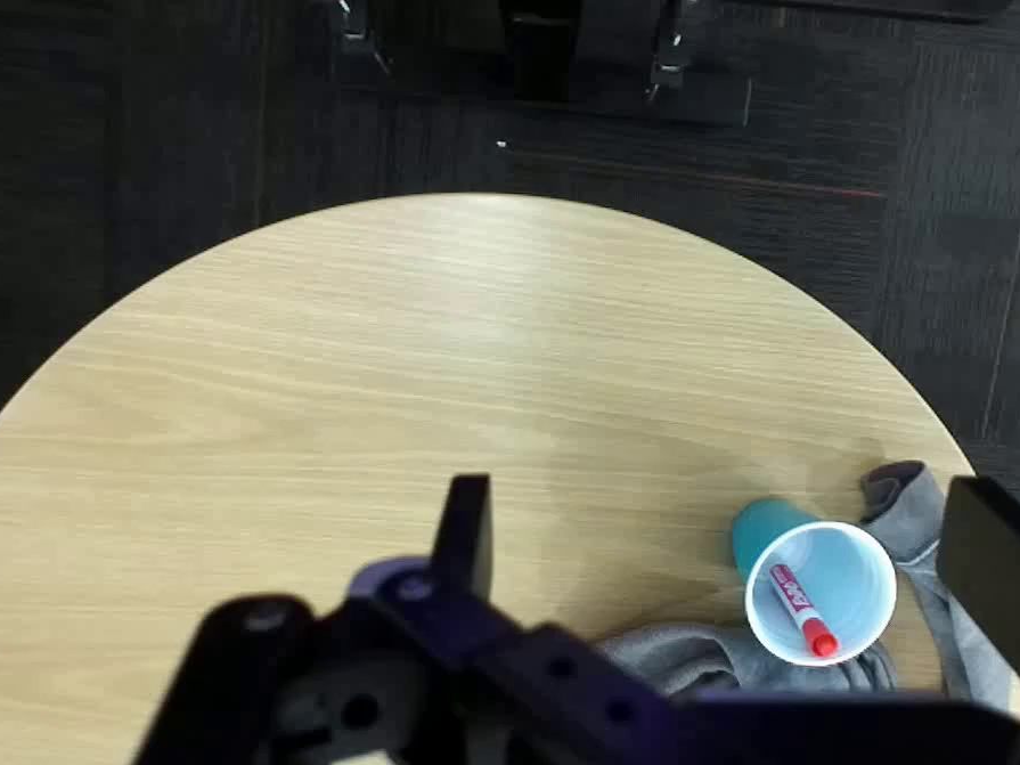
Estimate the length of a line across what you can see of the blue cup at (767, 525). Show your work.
Actual span ≈ 5.8 cm
Endpoints: (732, 556), (791, 505)
Apparent span = √((791 - 732)² + (556 - 505)²) = 78 px
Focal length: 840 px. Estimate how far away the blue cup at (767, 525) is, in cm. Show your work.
Distance from the camera = focal length × actual span / apparent span = 840 × 5.8 / 78 = 62.5 cm
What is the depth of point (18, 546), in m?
0.62
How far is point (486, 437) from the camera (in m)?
0.63
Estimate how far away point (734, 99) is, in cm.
135.9
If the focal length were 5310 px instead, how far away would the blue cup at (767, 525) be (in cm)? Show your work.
Distance from the camera = focal length × actual span / apparent span = 5310 × 5.8 / 78 = 394.8 cm
